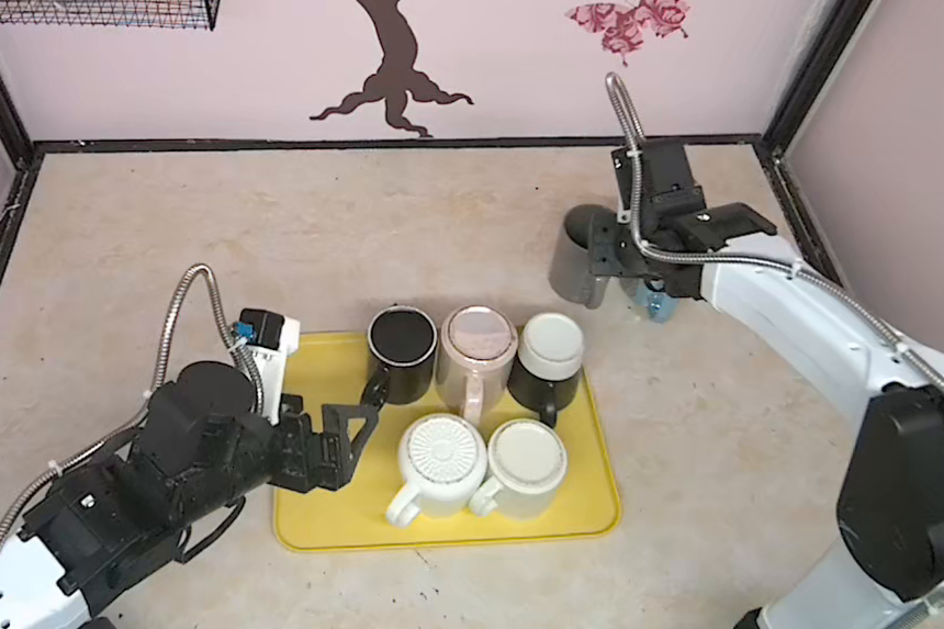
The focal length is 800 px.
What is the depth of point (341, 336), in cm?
102.1
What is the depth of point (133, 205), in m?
1.16
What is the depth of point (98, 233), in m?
1.13
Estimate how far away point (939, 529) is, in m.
0.46
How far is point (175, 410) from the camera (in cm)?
53.7
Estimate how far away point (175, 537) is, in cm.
54.9
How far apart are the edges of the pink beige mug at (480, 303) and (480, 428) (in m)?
0.14
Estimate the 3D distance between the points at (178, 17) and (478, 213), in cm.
50.4
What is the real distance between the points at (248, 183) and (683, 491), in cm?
70.6
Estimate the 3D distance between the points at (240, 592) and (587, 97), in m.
0.84
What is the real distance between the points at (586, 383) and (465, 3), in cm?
53.4
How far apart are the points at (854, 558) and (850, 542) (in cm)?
0.9
